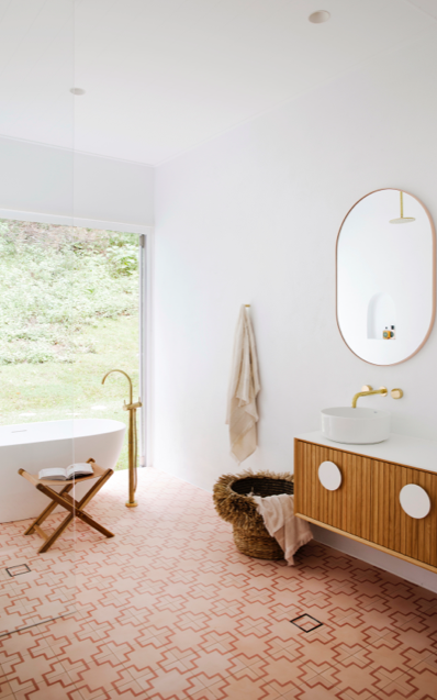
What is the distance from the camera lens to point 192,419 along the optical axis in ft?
14.5

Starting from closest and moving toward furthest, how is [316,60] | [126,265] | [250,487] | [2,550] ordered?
[2,550]
[316,60]
[250,487]
[126,265]

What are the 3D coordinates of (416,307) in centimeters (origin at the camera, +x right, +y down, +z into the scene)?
(100, -21, 265)

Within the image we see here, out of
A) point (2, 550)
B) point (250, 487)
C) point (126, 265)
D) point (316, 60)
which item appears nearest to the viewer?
point (2, 550)

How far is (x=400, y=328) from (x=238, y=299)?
1.40m

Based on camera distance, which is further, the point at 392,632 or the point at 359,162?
the point at 359,162

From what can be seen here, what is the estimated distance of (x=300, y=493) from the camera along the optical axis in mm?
2724

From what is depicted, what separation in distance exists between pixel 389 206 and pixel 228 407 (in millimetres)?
1659

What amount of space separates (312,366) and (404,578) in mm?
1270

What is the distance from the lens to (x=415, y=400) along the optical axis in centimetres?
268

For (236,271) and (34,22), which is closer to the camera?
(34,22)

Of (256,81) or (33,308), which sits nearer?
(33,308)

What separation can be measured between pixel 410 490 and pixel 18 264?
195 centimetres

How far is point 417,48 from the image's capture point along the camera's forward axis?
102 inches

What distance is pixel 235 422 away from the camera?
3658mm

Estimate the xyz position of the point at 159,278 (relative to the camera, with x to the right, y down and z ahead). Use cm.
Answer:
(-54, -66, 484)

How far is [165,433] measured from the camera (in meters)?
4.81

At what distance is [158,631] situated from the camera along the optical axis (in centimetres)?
235

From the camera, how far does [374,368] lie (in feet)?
9.43

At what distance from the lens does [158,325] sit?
16.0 feet

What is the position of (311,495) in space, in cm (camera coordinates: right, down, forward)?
(47, 73, 266)

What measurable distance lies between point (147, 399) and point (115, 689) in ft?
10.2

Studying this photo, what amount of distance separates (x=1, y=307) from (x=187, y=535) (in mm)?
1906
